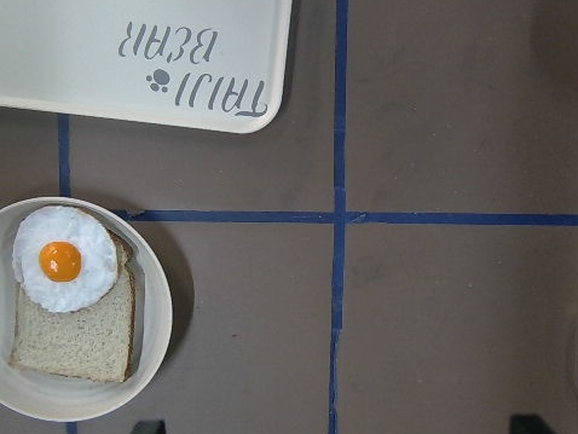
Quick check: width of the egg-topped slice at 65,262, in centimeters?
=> About 9.0 centimeters across.
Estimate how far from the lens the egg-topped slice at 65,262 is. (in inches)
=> Somewhere near 18.8 inches.
